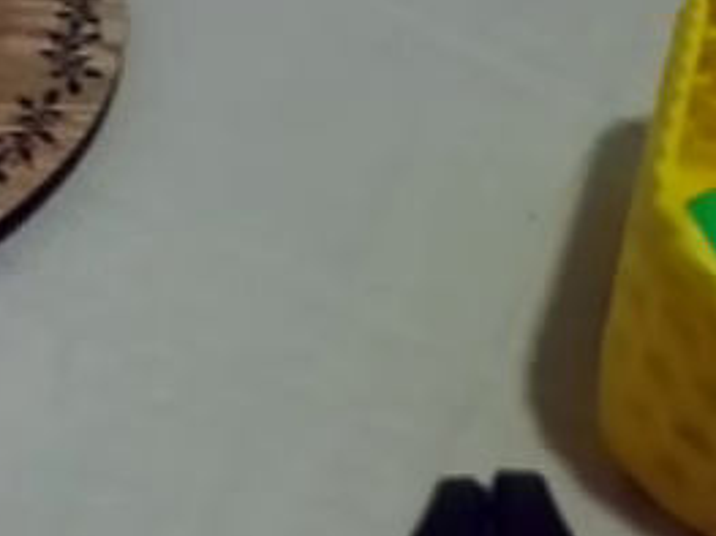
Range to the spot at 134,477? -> The estimated depth of the spot at 134,477 from the camera is 0.287m.
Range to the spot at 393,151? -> The estimated depth of the spot at 393,151 from the camera is 0.401m.
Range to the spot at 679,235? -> The estimated depth of the spot at 679,235 from the camera is 0.259m.
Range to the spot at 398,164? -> The estimated depth of the spot at 398,164 from the camera is 0.397m.
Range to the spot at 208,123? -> The estimated depth of the spot at 208,123 from the camera is 0.386m.
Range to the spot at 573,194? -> The estimated depth of the spot at 573,194 from the camera is 0.413m.
